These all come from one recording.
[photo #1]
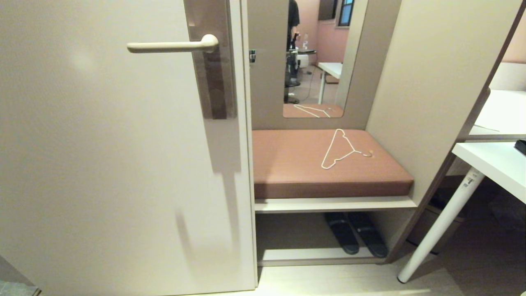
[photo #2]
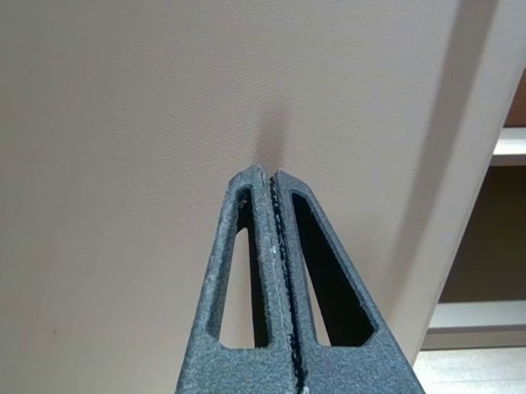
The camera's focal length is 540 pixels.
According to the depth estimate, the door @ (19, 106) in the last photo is 0.451 m from the camera.
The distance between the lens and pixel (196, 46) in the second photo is 0.442 m.
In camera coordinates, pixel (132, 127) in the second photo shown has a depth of 0.480 m.
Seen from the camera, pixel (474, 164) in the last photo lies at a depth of 0.565 m.
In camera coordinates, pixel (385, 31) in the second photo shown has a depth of 0.458 m.
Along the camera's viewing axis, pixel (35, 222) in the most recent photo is 0.531 m out.
